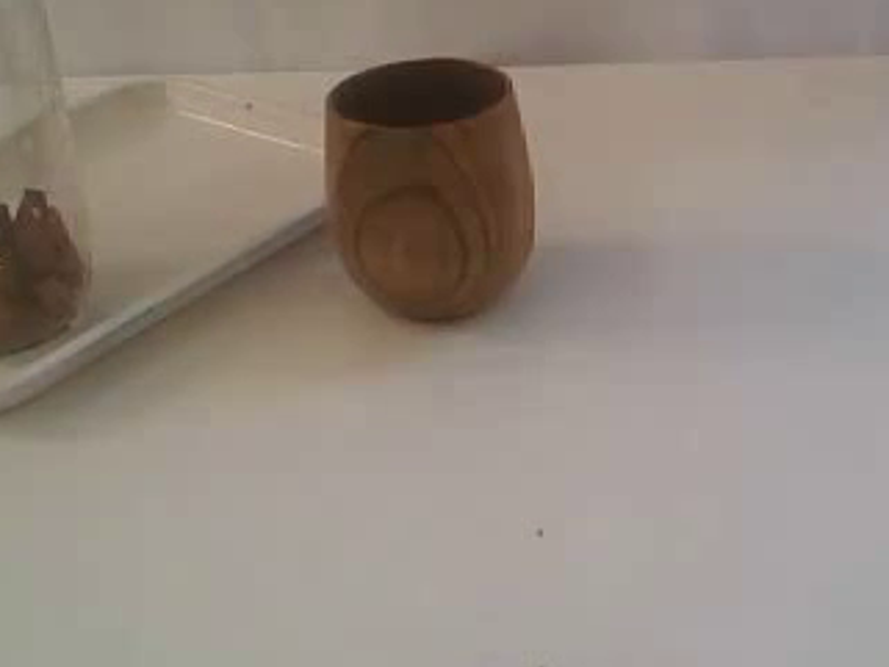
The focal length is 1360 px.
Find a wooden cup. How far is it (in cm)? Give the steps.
Position in the image: (425, 189)
Edges: (429, 59), (429, 322)
Apparent size = 322 - 59 = 263 px
True size: about 9.1 cm
Depth = focal length * true size / apparent size = 1360 * 9.1 / 263 = 47.1 cm
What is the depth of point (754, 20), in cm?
66.7
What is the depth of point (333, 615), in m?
0.359
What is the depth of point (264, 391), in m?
0.454
